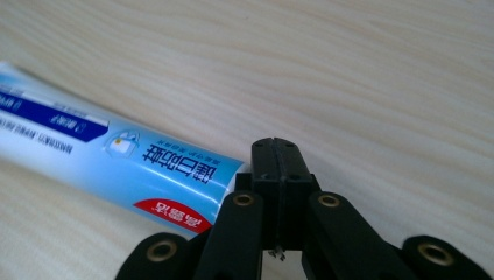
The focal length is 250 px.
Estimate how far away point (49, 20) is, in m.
0.19
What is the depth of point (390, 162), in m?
0.13
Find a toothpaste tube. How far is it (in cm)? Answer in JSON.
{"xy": [163, 177], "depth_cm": 11.4}
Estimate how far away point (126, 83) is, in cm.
16.3
